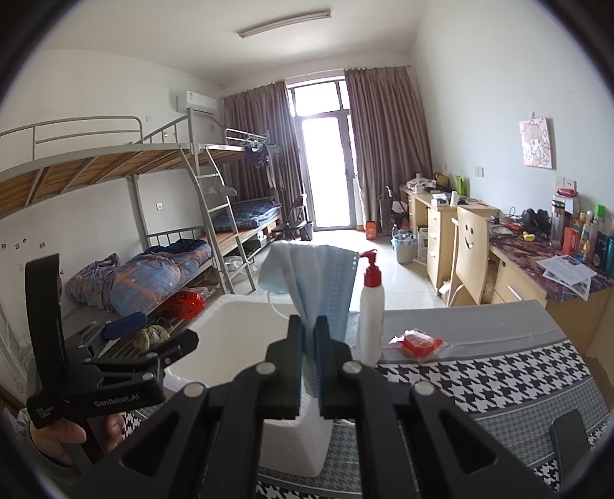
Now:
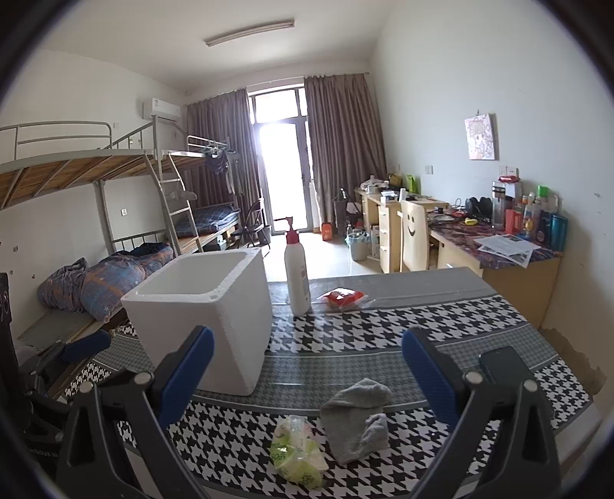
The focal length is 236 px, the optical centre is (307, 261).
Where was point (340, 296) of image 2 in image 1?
[417, 343]
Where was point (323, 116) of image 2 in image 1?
[366, 110]
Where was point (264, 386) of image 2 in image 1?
[333, 465]
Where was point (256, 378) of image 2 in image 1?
[324, 456]
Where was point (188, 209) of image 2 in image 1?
[227, 205]
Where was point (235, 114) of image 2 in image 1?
[274, 106]
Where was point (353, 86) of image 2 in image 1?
[395, 79]
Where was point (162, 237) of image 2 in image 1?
[199, 233]
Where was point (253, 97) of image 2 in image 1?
[293, 89]
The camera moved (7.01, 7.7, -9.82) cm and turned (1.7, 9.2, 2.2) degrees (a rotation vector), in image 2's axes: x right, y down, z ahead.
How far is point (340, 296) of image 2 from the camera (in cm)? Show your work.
In image 1: (417, 343)
Lens distortion: too large to triangulate
Depth by eye: about 48.3 cm
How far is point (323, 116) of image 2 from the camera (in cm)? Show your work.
In image 1: (366, 110)
Lens distortion: too large to triangulate
Depth by eye: about 325.2 cm
